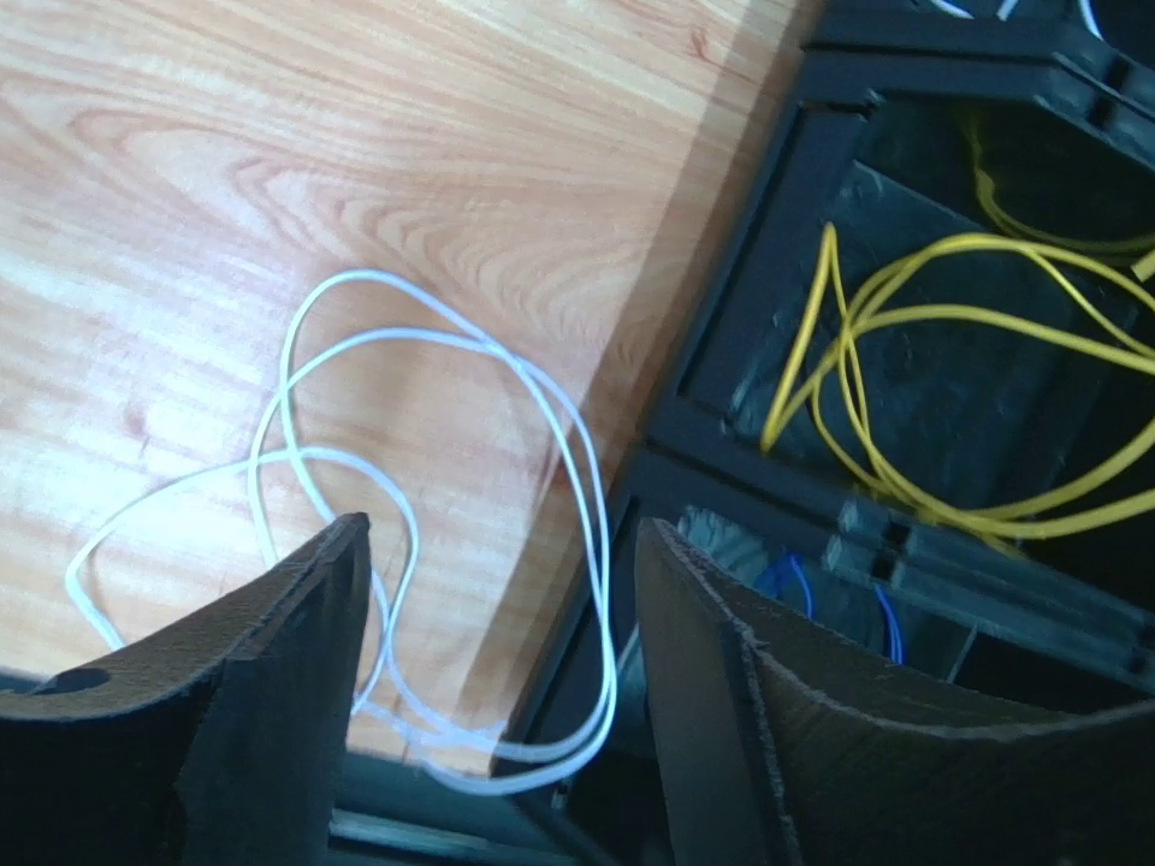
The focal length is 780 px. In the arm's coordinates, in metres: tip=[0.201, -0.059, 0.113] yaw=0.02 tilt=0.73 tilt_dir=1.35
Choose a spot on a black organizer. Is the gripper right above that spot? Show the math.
Black organizer: at (1076, 629)
Going straight down, the gripper lands at: (438, 443)
Error right in the picture: about 0.165 m
Error up in the picture: about -0.042 m
Picture right, in the arm's axes = (cos(yaw), sin(yaw)) = (cos(0.02), sin(0.02)) = (1.000, 0.020)
Picture up, in the arm's axes = (-sin(yaw), cos(yaw)) = (-0.020, 1.000)
Move = error right * picture right + error up * picture up = 0.165 * (1.000, 0.020) + (-0.042) * (-0.020, 1.000) = (0.166, -0.039) m
Target = tip + move = (0.201, -0.059) + (0.166, -0.039) = (0.367, -0.098) m
Distance to move = sqrt(0.166^2 + (-0.039)^2) = 0.171 m
Lined up (within 0.02 m)? 0.171 >= 0.02, so no
